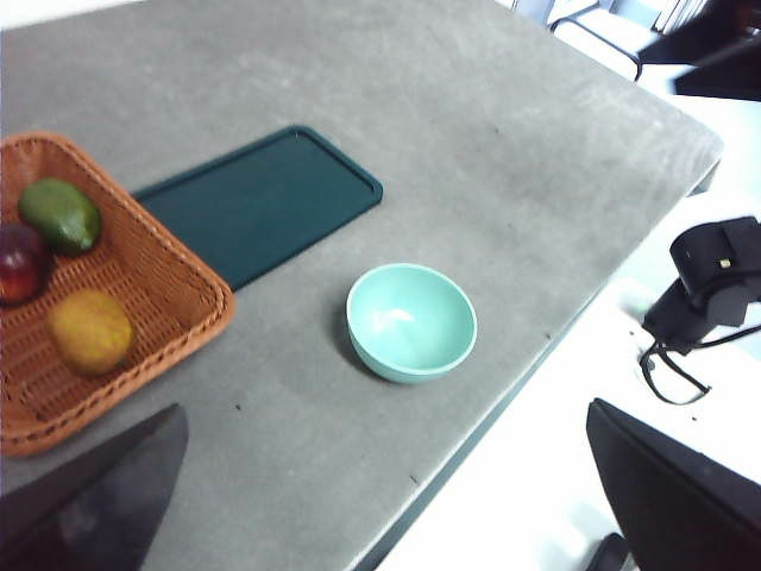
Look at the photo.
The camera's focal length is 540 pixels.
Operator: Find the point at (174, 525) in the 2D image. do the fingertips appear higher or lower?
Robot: higher
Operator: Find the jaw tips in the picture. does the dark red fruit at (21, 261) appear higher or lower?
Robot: higher
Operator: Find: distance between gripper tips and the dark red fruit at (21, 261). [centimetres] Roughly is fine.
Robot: 43
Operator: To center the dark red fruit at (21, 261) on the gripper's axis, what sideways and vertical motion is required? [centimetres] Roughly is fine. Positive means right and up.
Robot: -30, -6
